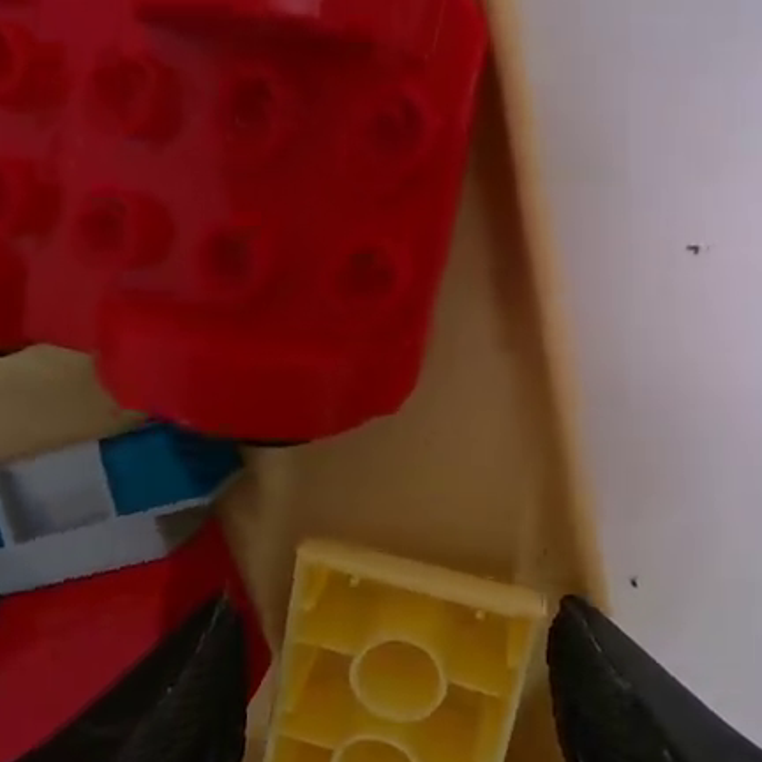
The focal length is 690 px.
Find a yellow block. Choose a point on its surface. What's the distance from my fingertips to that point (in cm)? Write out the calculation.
Where the fingertips would meet: at (392, 637), depth ≈ 9.5 cm
Yellow block: at (401, 685), depth ≈ 9.6 cm
Ahead = object depth − fingertip depth = 9.6 − 9.5 = 0.1 cm
Right of the fingertips ≈ 0.1 cm
Down from the fingertips ≈ 0.7 cm
Distance = √(ahead² + right² + down²) = √(0.1² + 0.1² + 0.7²) = 0.7 cm
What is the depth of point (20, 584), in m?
0.103
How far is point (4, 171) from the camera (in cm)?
8.3
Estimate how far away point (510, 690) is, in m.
0.094
